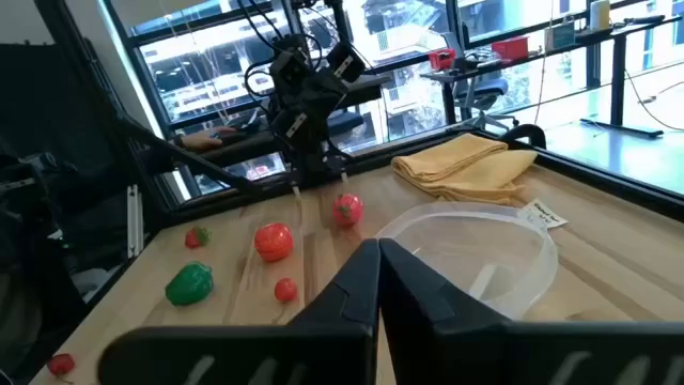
Any idea how wide the tomato seen at [347, 204] is?
[a] 110 millimeters
[b] 70 millimeters
[c] 29 millimeters
[d] 45 millimeters
=> d
I want to know how far the tomato seen at [347, 204] is from the camera.
[a] 2716 millimeters
[b] 911 millimeters
[c] 1572 millimeters
[d] 527 millimeters
=> d
